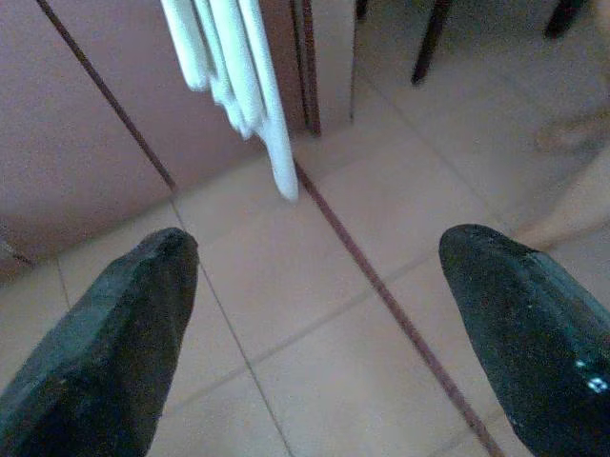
- In the actual world, the surface at 451,178 is how far from the surface at 324,114?
- 33.1cm.
- hey which is further back, the surface at 375,308 or the surface at 156,221
- The surface at 156,221.
- For this image, determine the depth of the surface at 258,210.
- 88.1cm.
- The surface at 156,221 to the surface at 226,243, how far?
- 18.5cm.
- Find the distance between the surface at 226,243 and the camera.
- 86.0cm.
- Estimate the camera's range to the surface at 324,114.
- 92.8cm.
- Tell me which of the surface at 451,178 and the surface at 369,444 sits nearer to the lens.
- The surface at 369,444.
